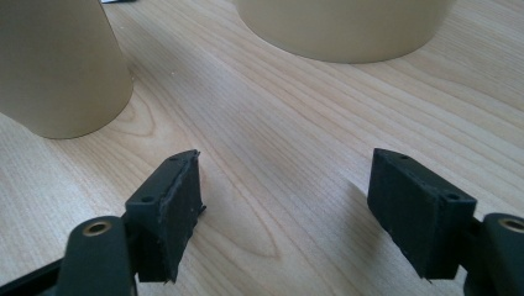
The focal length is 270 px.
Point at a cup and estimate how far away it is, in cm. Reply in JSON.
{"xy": [56, 68], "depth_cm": 9.4}
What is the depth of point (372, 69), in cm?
14.3
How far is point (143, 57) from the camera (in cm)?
14.8
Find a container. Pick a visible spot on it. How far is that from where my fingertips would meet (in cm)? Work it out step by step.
Where the fingertips would meet: at (282, 168), depth ~ 11.2 cm
Container: at (345, 28), depth ~ 12.8 cm
Forward = object depth - fingertip depth = 12.8 - 11.2 = 1.6 cm
Right of the fingertips ~ 3.1 cm
Down from the fingertips ~ -6.6 cm
Total distance = sqrt(forward**2 + right**2 + down**2) = sqrt(1.6**2 + 3.1**2 + (-6.6)**2) = 7.5 cm
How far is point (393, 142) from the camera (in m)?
0.12
